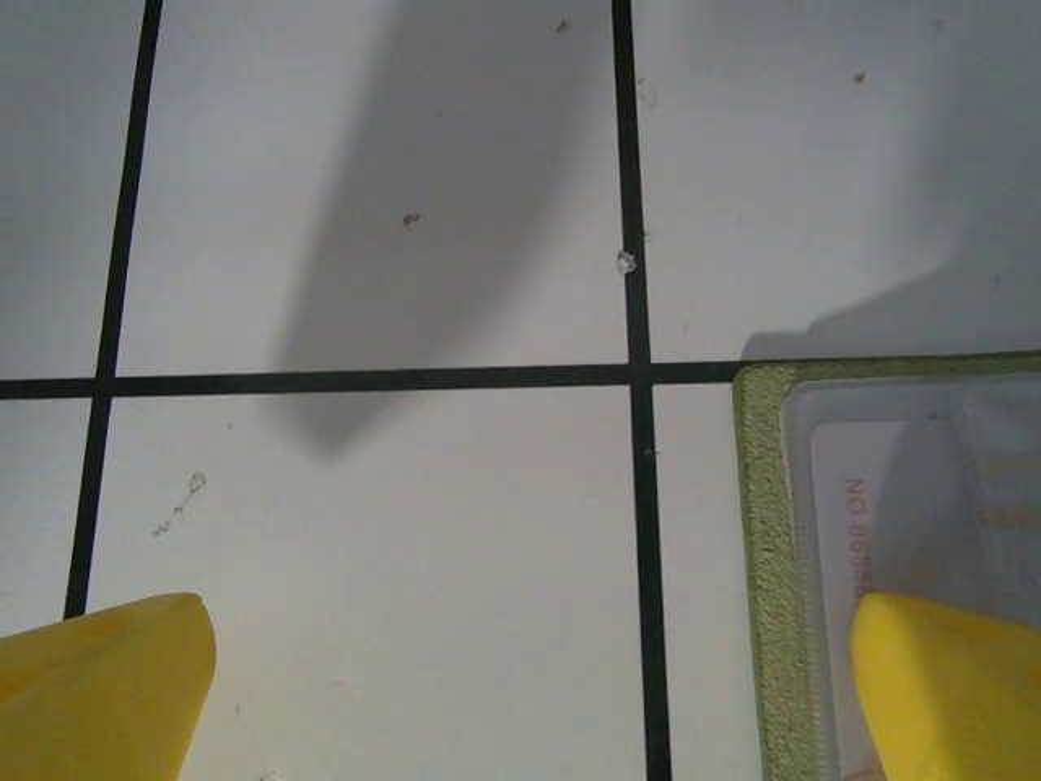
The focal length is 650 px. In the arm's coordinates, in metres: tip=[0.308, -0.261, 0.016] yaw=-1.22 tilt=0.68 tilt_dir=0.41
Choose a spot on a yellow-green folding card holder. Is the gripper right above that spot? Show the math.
Yellow-green folding card holder: at (758, 554)
Where the gripper would land: (530, 618)
Gap right in the picture ≈ 0.037 m
Gap up in the picture ≈ 0.011 m
Picture right, in the arm's axes = (cos(yaw), sin(yaw)) = (cos(-1.22), sin(-1.22)) = (0.344, -0.939)
Picture up, in the arm's axes = (-sin(yaw), cos(yaw)) = (0.939, 0.344)
Move = gap right × picture right + gap up × picture up = 0.037 × (0.344, -0.939) + 0.011 × (0.939, 0.344) = (0.023, -0.031) m
New position = tip + move = (0.308, -0.261) + (0.023, -0.031) = (0.331, -0.292) m
Length of the move = √(0.023² + (-0.031)²) = 0.039 m
Lined up (within 0.02 m)? 0.039 ≥ 0.02, so no
